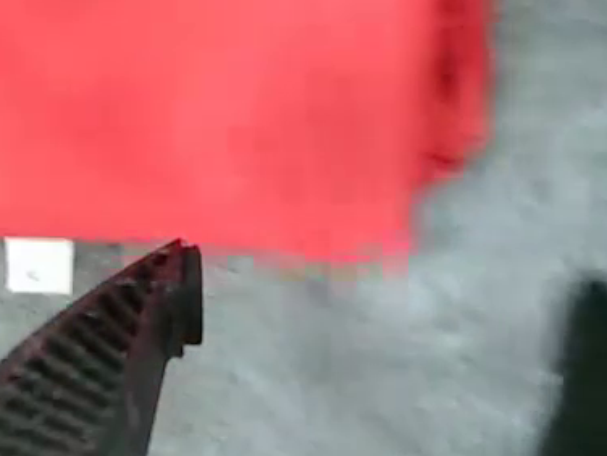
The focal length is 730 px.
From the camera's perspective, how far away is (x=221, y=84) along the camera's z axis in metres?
0.153

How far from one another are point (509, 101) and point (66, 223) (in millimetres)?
102

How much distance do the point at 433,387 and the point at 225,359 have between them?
0.169 ft

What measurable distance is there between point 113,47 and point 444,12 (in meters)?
0.068

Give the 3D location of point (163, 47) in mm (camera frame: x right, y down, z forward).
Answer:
(-29, -38, 150)

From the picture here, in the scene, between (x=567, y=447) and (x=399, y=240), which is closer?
(x=567, y=447)

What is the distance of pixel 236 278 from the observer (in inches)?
6.89

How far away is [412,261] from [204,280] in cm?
4.9

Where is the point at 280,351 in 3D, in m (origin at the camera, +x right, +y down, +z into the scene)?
(-0.006, 0.030, 0.184)

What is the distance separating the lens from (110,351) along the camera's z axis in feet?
0.344

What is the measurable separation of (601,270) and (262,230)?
76 mm

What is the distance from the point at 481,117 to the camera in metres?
0.156

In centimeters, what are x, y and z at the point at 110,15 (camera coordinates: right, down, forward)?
(-4.0, -4.4, 14.7)

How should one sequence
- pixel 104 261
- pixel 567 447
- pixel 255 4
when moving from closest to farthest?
1. pixel 567 447
2. pixel 255 4
3. pixel 104 261

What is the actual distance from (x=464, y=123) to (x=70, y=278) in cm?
9.9

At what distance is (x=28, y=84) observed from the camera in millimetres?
154

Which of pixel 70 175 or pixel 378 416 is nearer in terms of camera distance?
pixel 70 175

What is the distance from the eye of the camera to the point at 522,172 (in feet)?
0.531

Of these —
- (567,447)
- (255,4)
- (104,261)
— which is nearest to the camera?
(567,447)

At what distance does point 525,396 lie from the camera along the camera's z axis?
188 millimetres

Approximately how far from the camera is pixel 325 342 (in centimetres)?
18.2

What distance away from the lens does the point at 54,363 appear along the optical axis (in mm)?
101
